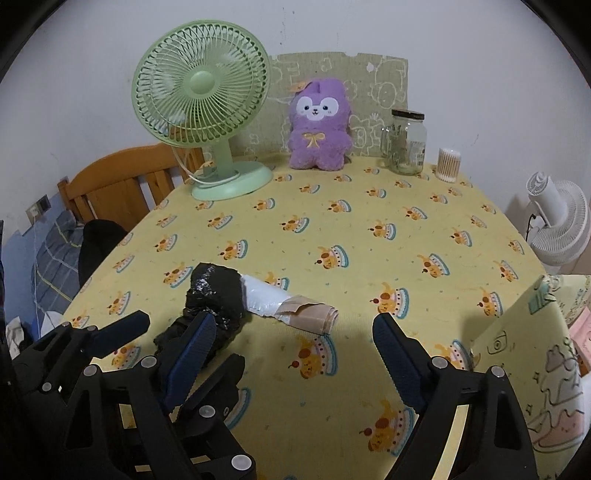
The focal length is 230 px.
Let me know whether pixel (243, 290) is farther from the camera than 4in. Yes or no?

yes

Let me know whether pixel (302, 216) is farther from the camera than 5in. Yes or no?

yes

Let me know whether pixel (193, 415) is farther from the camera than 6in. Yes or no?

no

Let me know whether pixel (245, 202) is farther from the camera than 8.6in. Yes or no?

yes

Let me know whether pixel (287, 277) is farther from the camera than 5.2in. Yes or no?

yes

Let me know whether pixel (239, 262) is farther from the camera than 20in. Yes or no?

no

